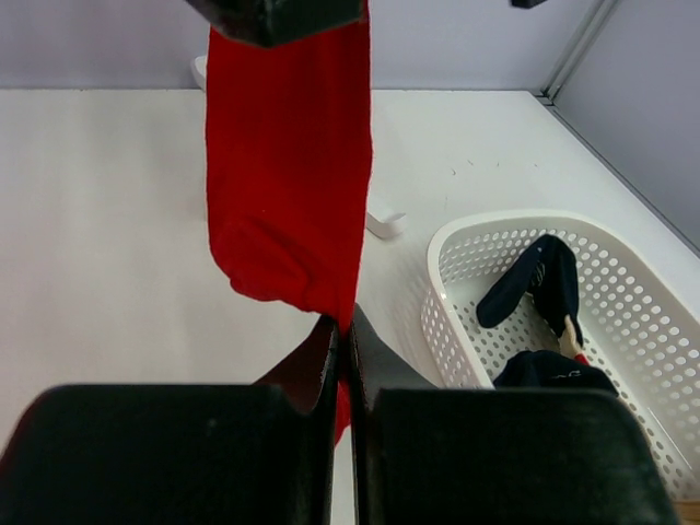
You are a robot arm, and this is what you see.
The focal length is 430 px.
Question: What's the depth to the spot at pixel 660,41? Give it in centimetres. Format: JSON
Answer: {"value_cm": 67.7}

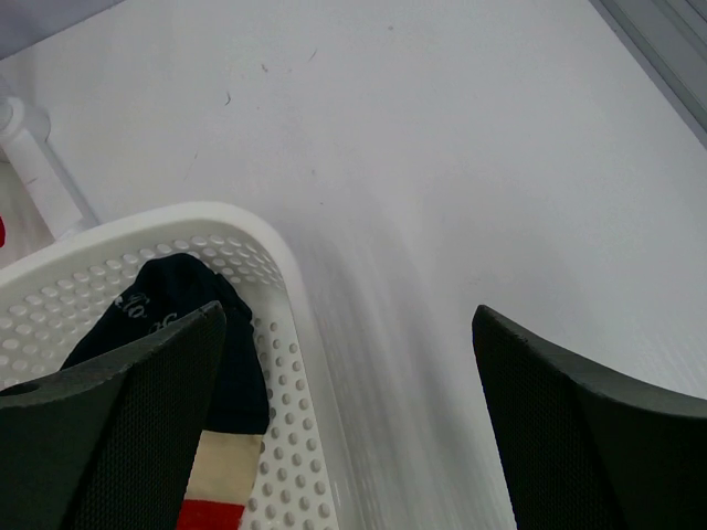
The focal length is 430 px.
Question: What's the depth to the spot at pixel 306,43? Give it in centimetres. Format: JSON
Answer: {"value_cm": 37.7}

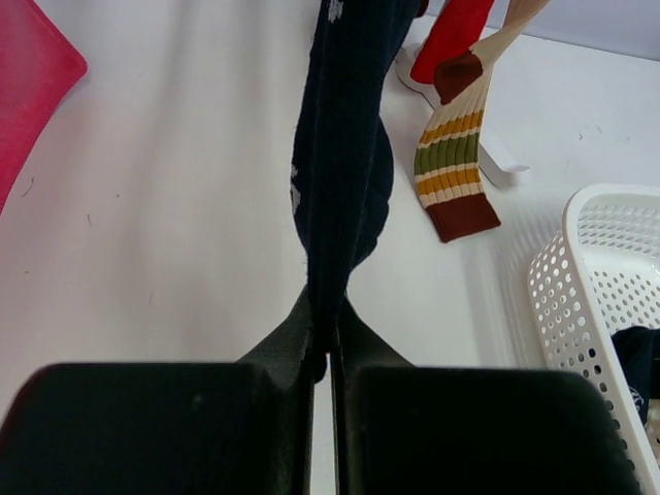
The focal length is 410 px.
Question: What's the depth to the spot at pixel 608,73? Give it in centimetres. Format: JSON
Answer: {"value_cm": 61.5}

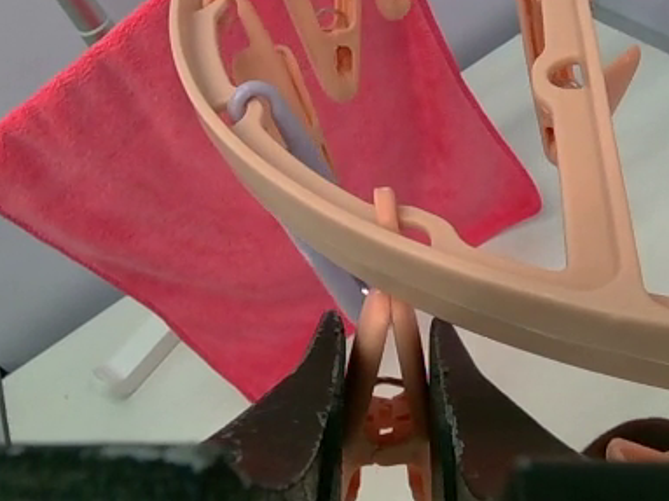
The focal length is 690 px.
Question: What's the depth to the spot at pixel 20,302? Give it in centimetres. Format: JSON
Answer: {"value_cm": 69.8}

